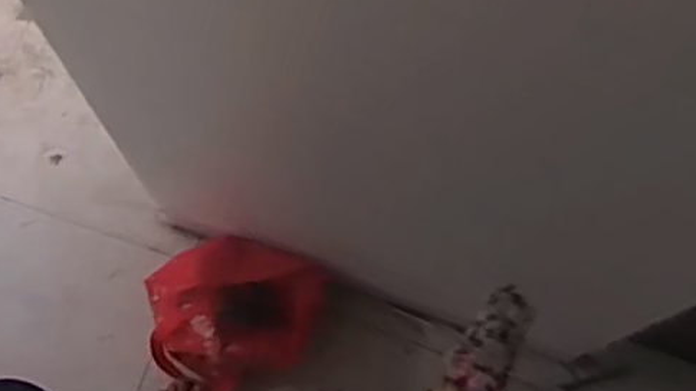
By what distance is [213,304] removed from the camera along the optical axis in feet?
4.67

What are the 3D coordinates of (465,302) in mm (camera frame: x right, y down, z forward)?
(169, 155, 1261)

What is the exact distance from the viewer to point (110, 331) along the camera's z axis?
152.9 cm

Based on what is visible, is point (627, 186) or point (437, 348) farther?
point (437, 348)

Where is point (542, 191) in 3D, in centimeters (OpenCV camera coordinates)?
(24.0, -0.5, 107.6)

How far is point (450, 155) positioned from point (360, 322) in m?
0.41

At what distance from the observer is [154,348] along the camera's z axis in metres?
1.49

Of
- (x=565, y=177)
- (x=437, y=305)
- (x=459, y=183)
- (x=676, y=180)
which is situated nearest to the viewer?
(x=676, y=180)

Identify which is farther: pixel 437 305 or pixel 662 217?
pixel 437 305

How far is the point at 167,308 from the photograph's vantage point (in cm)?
144.2

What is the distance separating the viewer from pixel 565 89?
103.2cm

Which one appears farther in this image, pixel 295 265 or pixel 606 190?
pixel 295 265

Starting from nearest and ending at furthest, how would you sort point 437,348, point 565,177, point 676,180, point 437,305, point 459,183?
point 676,180 < point 565,177 < point 459,183 < point 437,305 < point 437,348

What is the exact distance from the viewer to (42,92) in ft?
5.47

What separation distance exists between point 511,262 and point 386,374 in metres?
0.43

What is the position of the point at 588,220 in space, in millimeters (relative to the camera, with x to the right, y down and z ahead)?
(284, 29, 1034)

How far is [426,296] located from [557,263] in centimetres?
26.7

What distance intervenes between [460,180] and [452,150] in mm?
43

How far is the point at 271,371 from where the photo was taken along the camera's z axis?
57.27 inches

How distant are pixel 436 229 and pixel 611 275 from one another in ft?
0.86

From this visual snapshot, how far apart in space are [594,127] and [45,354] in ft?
3.40

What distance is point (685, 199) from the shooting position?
928mm

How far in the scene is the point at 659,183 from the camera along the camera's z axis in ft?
3.13
